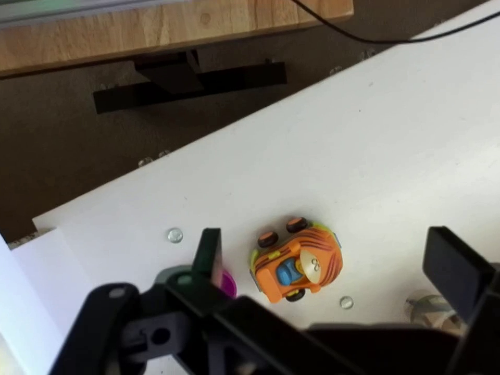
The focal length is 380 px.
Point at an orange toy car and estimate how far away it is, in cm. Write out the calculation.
Pixel: (295, 266)
Endpoints: (255, 281), (337, 238)
Size in the image = √((337 − 255)² + (281 − 238)²) = 93 px
True size ≈ 11.2 cm
Depth = focal length × true size / size in the image = 380 × 11.2 / 93 = 45.8 cm
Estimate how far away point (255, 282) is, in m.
0.471
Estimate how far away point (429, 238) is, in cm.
15.7
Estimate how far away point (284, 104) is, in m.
0.487
